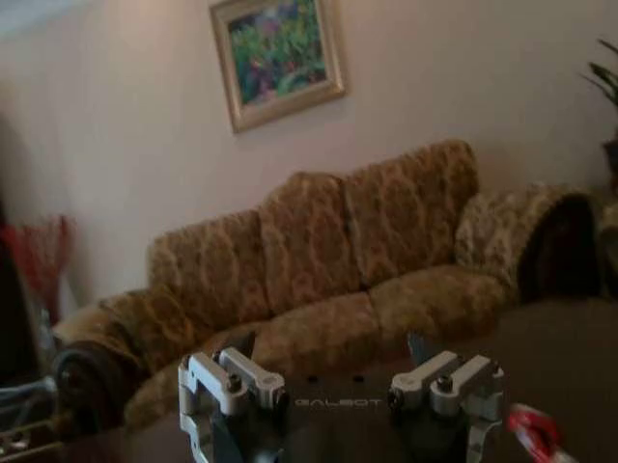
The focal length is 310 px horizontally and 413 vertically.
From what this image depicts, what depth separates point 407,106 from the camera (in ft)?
6.674

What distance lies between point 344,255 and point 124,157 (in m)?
1.636

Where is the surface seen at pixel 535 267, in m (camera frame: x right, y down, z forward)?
(0.814, 0.085, 1.140)

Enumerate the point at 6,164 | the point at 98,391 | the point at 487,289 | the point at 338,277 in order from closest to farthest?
the point at 487,289
the point at 98,391
the point at 338,277
the point at 6,164

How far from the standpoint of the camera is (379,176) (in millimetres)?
1784

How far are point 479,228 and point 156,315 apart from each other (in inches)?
61.60

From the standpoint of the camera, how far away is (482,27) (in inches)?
77.73

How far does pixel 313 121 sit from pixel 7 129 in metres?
2.206

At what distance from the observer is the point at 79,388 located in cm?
132.5

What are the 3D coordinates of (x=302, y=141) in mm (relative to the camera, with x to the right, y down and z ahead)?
(-67, -480, 2099)

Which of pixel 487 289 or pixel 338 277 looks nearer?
pixel 487 289

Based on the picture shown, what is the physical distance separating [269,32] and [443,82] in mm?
1158

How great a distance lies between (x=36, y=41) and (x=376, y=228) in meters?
2.545

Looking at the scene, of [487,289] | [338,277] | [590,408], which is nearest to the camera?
[590,408]

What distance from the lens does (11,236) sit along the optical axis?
2.020 meters

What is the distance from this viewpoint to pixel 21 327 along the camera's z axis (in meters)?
2.243

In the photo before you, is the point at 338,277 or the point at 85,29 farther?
the point at 85,29

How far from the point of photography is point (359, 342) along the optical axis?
1167mm

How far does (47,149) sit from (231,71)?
1.407 metres

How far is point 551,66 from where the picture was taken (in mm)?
1953

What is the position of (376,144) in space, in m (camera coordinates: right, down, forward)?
(0.416, -0.457, 2.062)

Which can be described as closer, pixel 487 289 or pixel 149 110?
pixel 487 289

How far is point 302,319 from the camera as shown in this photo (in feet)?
4.739
